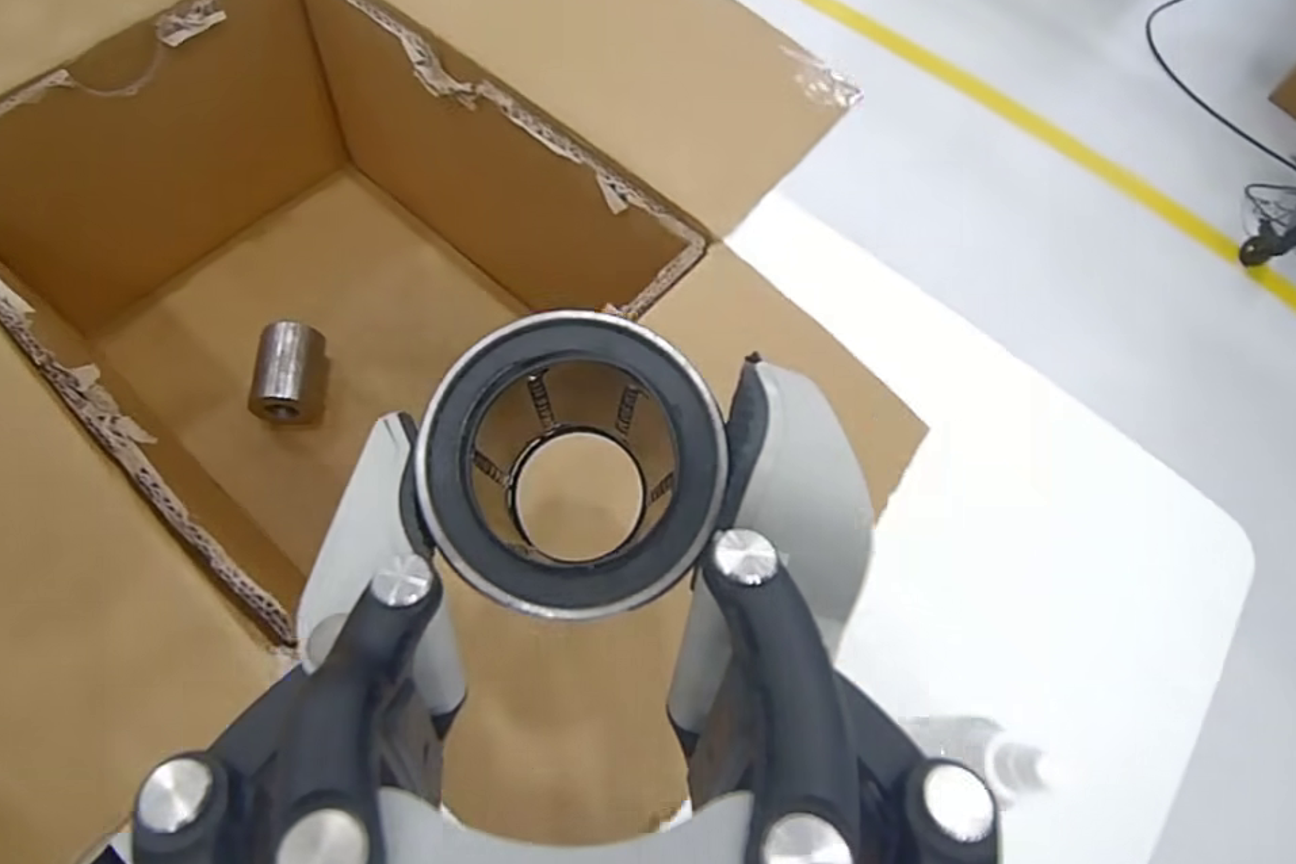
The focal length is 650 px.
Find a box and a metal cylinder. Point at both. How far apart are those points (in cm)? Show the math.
Box: at (35, 545), depth: about 20.2 cm
Metal cylinder: at (287, 390), depth: about 36.6 cm
Offset in the image plane: about 5.6 cm
Depth offset = 36.6 - 20.2 = 16.4 cm
Distance = sqrt(offset in the image plane^2 + depth offset^2) = sqrt(5.6^2 + 16.4^2) = 17.3 cm
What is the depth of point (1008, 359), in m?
0.459
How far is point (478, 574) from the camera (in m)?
0.100
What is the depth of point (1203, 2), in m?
1.967
